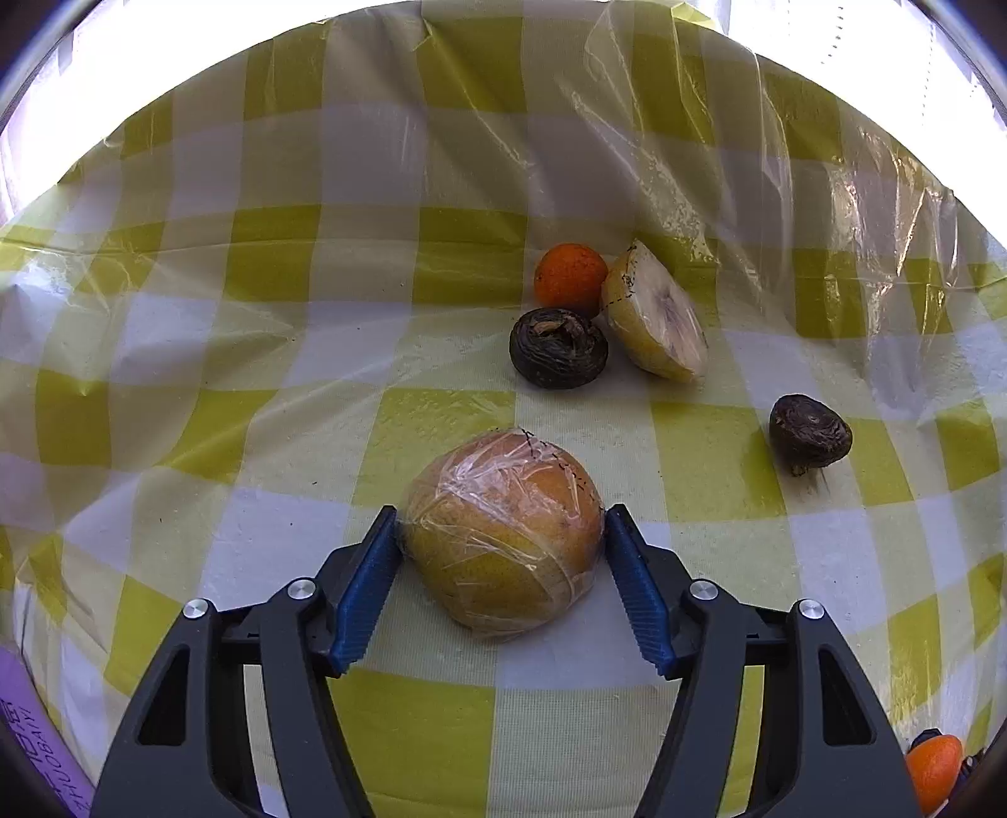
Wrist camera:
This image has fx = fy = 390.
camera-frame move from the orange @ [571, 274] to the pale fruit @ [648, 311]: 2.6 cm right, 2.3 cm down and 2.5 cm back
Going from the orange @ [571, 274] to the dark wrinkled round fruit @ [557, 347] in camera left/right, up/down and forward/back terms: 0.9 cm left, 3.7 cm down and 1.4 cm back.
